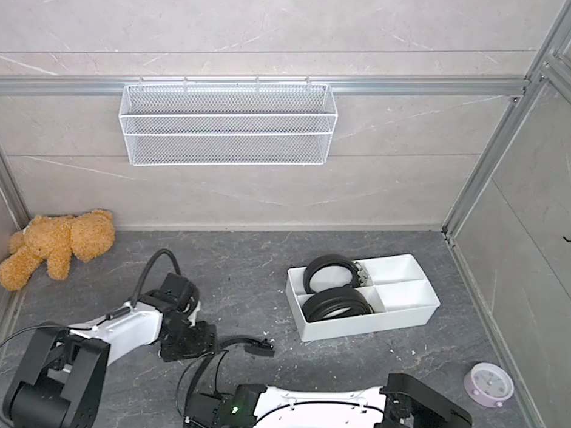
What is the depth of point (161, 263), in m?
1.164
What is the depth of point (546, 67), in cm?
89.1
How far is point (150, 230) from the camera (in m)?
1.245
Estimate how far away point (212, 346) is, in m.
0.880
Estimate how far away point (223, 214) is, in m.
1.234
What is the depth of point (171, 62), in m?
0.911
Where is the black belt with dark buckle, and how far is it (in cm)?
(326, 303), 93.9 cm
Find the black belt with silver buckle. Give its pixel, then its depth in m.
(324, 261), 1.030 m
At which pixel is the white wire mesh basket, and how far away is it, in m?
(156, 131), 0.956 m
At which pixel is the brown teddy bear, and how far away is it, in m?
(53, 239), 1.078 m
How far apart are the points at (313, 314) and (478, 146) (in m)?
0.592
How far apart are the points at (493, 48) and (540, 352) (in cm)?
64.2
